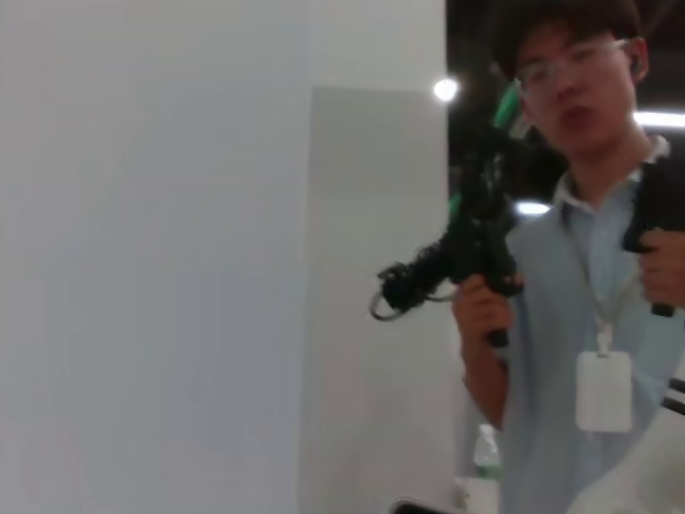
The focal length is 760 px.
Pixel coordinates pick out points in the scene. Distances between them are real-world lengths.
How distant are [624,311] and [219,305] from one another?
0.546 meters

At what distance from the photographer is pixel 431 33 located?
6.621 feet

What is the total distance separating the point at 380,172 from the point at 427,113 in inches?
8.80

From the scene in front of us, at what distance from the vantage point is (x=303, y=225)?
35.30 inches

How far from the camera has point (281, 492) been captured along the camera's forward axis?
2.722 ft

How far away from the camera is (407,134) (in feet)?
6.285

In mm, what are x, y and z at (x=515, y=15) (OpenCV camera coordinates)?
(235, -330, 1053)

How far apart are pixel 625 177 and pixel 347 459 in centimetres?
84.9

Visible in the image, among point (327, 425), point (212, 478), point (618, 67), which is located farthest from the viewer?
point (327, 425)

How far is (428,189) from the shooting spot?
189.0 centimetres

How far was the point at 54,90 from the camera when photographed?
839mm

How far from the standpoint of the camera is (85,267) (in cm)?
81.4

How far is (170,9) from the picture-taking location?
90.2 cm

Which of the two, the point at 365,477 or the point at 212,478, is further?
the point at 365,477

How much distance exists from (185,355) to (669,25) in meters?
4.685

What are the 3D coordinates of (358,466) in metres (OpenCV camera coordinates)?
(0.034, 0.448, 1.641)

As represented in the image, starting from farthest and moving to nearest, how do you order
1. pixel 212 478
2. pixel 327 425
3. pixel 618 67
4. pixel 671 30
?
pixel 671 30 → pixel 327 425 → pixel 618 67 → pixel 212 478

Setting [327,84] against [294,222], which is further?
[327,84]

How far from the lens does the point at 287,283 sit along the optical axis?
34.50 inches

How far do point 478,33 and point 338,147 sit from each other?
3630 mm

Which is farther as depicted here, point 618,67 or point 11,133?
point 618,67

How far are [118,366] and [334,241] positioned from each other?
39.17 inches

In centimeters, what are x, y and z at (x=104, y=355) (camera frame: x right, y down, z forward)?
(-25.2, 10.4, 80.4)
